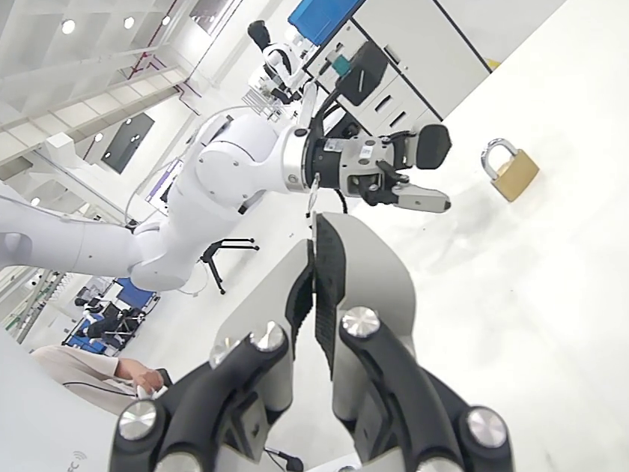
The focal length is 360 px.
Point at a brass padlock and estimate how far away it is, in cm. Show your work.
Position in the image: (516, 174)
Opposite edges: (492, 181), (523, 150)
Apparent size = √((523 - 492)² + (181 - 150)²) = 44 px
Physical size ≈ 4.1 cm
Distance from the camera = focal length × physical size / apparent size = 360 × 4.1 / 44 = 33.5 cm
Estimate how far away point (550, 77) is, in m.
0.432
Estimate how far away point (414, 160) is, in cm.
38.7
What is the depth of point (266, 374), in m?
0.083
